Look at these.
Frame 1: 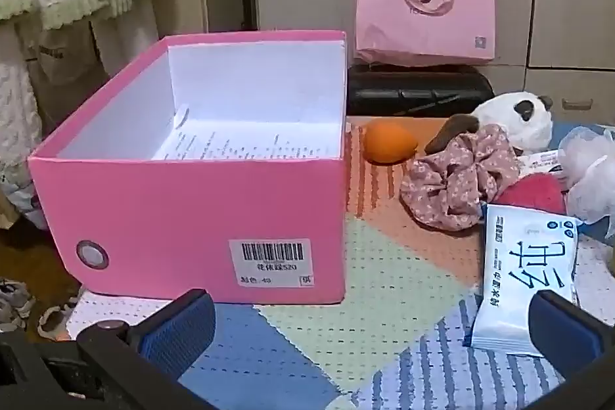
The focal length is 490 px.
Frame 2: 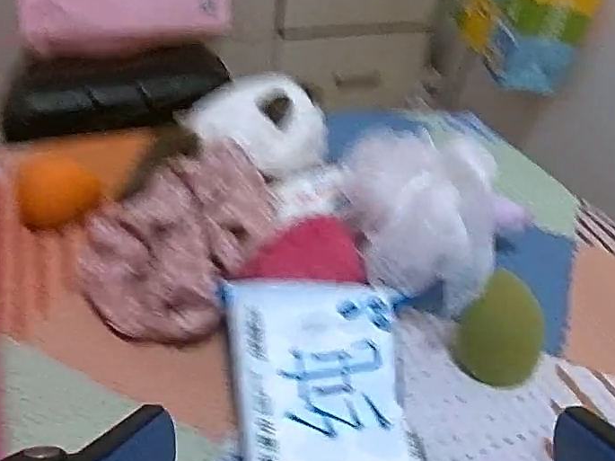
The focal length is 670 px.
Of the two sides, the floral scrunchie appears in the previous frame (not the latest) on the right.
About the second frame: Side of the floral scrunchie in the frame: left.
